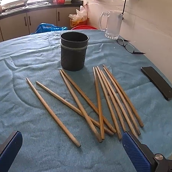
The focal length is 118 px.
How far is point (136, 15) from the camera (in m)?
0.528
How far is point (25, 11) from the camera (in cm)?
104.2
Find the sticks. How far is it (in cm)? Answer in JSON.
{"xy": [98, 102], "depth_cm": 26.8}
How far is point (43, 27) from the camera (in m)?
0.857
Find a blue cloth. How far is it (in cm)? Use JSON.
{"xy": [27, 161], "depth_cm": 18.3}
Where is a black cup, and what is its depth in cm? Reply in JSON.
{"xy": [74, 52], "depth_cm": 30.1}
